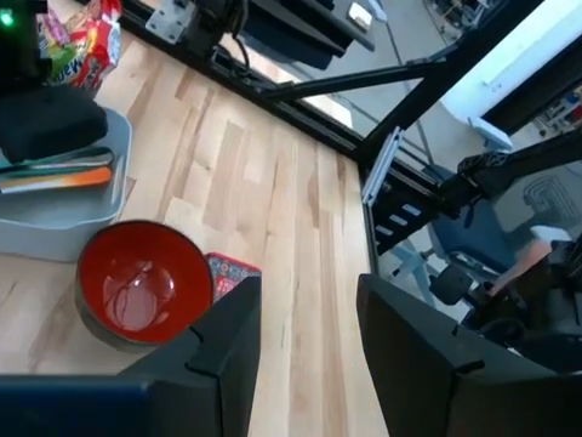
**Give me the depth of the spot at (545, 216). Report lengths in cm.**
175.5 cm.

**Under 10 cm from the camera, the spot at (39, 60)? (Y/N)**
N.

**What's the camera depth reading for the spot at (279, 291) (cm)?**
47.7 cm.

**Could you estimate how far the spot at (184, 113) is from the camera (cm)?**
56.6 cm.

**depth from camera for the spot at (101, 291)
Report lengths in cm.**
31.4 cm.

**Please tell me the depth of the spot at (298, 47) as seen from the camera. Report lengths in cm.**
113.9 cm.

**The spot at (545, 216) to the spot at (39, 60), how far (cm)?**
196.6 cm.

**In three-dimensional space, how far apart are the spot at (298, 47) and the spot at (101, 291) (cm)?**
100.9 cm.

